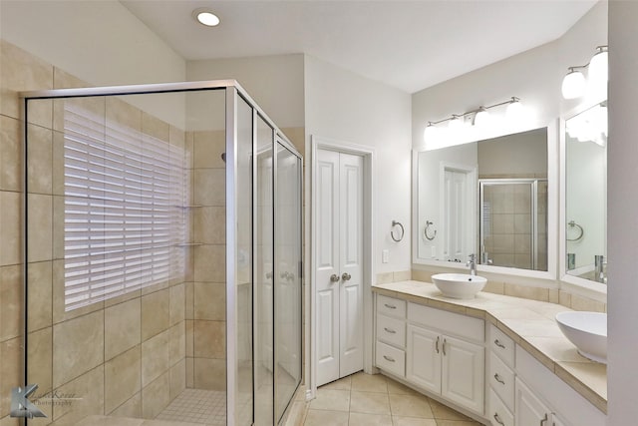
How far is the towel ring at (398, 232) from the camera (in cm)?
320.9
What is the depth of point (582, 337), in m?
1.429
